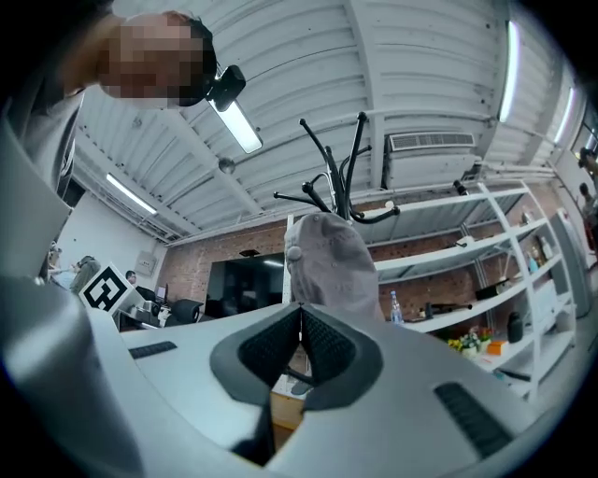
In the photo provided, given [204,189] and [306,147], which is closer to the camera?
[306,147]

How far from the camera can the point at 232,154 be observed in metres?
1.619

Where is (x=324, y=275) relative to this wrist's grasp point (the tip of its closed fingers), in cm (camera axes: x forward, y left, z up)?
(5.0, -3.5, 0.9)

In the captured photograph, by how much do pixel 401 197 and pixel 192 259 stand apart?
4.110 meters

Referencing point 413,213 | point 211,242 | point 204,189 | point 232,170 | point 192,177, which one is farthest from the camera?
point 211,242

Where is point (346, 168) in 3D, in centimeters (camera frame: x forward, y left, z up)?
(179.7, -63.9, 95.3)

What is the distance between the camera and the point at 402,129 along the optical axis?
47.52 inches

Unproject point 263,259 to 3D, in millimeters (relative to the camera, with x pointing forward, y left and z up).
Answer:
(1454, 391, -232)

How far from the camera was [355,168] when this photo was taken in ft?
5.845

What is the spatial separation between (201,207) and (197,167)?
3.490ft

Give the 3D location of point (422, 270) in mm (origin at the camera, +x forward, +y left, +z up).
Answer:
(999, -1081, -293)

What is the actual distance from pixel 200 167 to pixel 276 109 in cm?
138.6

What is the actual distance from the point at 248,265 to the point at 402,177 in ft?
6.990

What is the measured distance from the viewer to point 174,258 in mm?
3113

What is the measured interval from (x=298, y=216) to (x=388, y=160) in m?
1.463

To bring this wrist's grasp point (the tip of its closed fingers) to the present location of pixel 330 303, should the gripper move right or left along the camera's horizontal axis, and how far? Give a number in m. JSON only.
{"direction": "right", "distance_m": 0.039}

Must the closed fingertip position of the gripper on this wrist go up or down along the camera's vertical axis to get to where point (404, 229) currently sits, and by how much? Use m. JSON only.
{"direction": "up", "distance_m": 0.131}

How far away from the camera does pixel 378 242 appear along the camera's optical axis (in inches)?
56.66

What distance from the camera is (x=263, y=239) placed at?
2177 mm

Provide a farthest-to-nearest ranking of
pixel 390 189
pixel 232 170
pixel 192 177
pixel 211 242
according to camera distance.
pixel 211 242 > pixel 192 177 > pixel 390 189 > pixel 232 170

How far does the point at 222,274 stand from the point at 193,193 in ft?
5.723

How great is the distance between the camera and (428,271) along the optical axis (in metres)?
1.057

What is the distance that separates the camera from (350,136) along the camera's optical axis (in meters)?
1.411

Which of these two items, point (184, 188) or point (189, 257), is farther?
point (189, 257)

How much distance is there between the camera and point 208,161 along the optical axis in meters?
1.530

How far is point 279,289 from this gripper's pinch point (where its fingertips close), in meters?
1.202

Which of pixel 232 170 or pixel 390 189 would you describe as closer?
pixel 232 170
